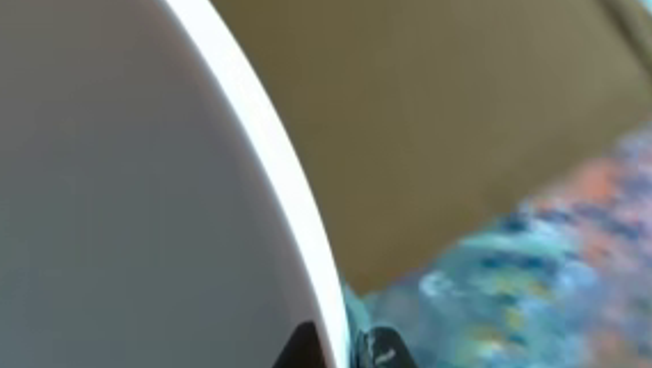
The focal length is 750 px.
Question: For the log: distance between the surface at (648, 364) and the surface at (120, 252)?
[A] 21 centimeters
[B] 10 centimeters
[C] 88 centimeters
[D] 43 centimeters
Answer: [C] 88 centimeters

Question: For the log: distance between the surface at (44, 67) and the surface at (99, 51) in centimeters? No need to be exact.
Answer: 1 centimeter

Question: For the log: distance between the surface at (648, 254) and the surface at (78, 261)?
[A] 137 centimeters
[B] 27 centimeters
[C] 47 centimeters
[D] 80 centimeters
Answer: [D] 80 centimeters

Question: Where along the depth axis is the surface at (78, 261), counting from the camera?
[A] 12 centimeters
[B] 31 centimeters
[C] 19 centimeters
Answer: [A] 12 centimeters

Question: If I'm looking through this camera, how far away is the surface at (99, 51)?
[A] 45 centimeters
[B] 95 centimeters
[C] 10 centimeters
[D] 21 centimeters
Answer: [C] 10 centimeters

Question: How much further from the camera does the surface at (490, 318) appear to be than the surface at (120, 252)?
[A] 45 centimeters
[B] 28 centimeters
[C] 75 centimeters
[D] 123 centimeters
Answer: [C] 75 centimeters

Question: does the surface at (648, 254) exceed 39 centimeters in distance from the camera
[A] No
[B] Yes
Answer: [B] Yes

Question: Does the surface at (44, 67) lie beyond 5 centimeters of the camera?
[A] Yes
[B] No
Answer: [A] Yes

